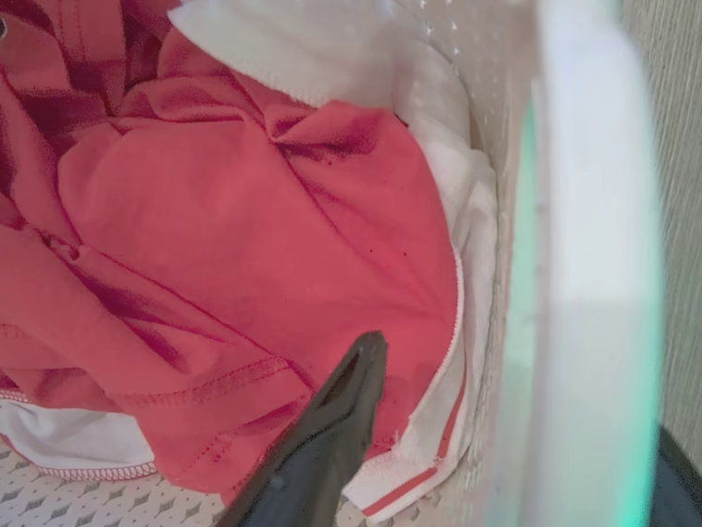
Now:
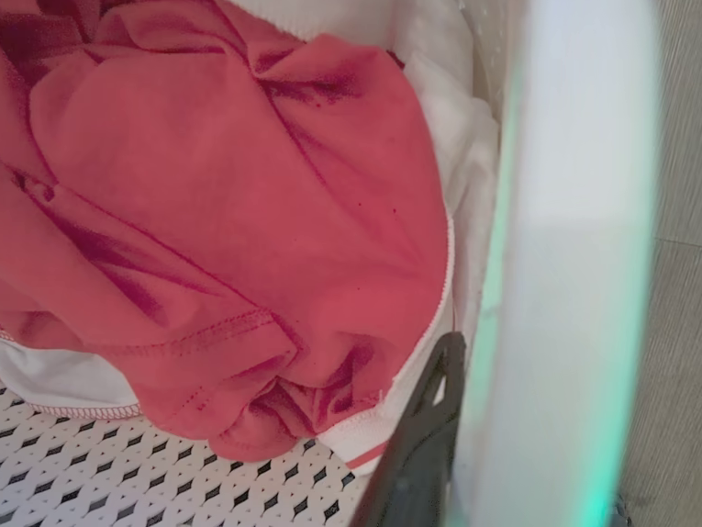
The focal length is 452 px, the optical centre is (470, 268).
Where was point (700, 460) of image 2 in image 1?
out of view
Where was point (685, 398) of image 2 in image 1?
out of view
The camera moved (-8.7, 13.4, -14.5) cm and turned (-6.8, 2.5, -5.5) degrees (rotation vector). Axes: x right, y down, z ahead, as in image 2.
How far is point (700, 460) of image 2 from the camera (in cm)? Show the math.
In image 1: out of view, so can't triangulate
Depth ≈ 40.5 cm
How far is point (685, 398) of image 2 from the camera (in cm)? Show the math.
In image 1: out of view, so can't triangulate
Depth ≈ 39.5 cm
